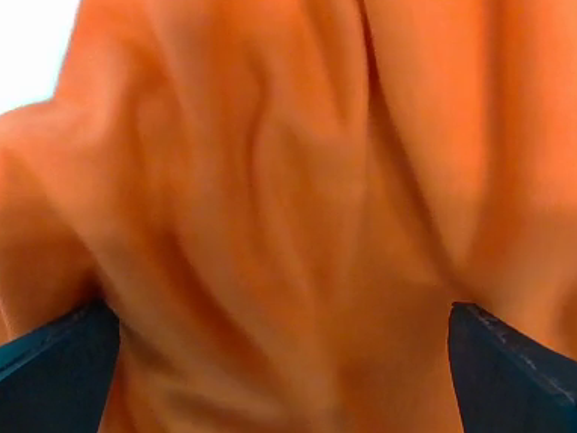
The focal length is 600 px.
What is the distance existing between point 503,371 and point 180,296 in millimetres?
73

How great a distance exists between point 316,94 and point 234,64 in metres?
0.019

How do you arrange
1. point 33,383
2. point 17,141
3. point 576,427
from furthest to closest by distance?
point 17,141, point 33,383, point 576,427

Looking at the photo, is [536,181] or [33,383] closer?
[33,383]

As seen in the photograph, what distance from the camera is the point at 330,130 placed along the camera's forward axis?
13.3 centimetres

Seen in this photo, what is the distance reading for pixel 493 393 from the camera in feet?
0.366

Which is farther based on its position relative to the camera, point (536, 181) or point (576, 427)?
point (536, 181)

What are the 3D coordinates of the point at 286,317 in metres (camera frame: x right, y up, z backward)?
(-0.001, -0.024, -0.140)

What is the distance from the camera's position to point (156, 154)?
13.3 centimetres

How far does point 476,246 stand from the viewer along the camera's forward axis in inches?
5.49

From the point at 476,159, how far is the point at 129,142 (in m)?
0.077

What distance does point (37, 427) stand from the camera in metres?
0.106

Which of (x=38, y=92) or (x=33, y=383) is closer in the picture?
(x=33, y=383)

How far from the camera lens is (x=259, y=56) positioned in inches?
5.18

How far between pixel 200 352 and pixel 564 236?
88 mm

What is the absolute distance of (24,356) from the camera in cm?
10.4

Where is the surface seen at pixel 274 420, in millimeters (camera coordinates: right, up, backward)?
(-4, -50, -144)

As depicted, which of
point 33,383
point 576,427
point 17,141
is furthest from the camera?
point 17,141

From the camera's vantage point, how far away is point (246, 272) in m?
0.137

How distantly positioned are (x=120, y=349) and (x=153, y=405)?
1.6 centimetres

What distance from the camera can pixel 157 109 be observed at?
13.2cm

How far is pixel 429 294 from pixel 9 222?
9.8cm

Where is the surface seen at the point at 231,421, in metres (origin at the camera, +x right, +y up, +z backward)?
(-0.014, -0.051, -0.145)
